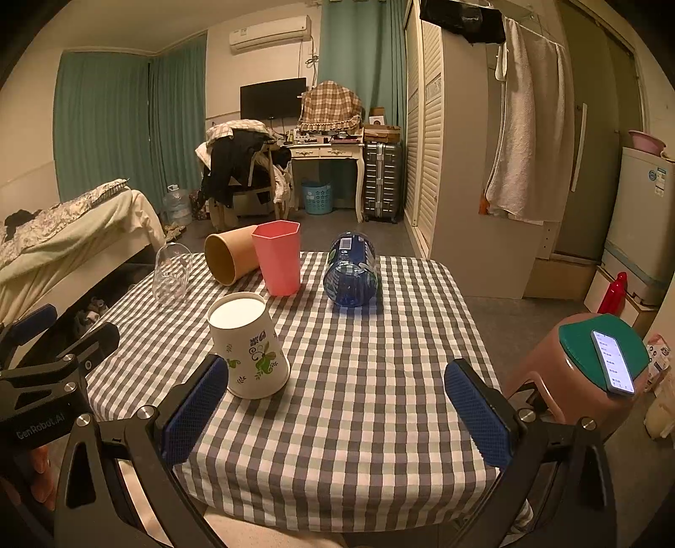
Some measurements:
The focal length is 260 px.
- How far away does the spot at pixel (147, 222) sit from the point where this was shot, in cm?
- Estimated at 121.4 cm.
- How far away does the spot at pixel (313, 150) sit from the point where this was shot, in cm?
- Estimated at 198.3 cm.
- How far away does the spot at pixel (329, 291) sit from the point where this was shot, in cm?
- Estimated at 33.1 cm.
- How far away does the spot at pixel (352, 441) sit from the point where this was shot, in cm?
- Estimated at 17.8 cm.
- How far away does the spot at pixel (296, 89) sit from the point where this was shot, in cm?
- Estimated at 202.2 cm.
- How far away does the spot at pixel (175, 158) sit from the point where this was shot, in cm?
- Estimated at 262.3 cm.
